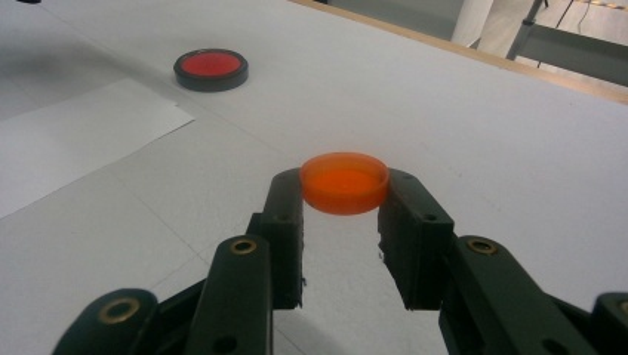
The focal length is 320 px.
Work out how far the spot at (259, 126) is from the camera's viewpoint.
257 mm
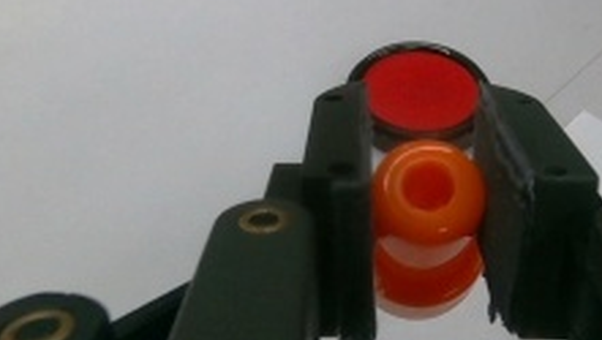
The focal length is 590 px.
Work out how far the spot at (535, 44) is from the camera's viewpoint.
308 mm
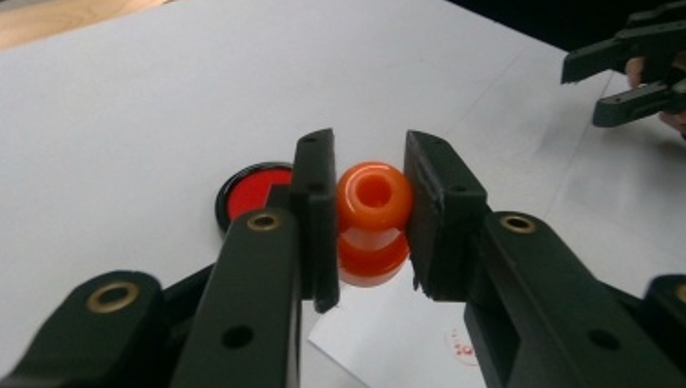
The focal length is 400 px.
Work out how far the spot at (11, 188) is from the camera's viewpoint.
217 mm
